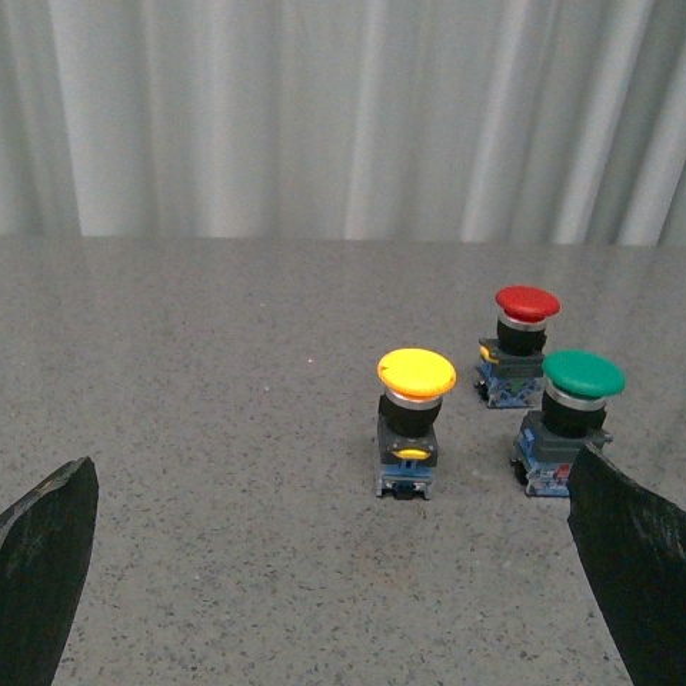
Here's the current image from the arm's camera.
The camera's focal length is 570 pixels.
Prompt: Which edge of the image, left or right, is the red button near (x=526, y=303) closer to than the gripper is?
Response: right

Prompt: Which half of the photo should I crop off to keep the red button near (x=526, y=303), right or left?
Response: left

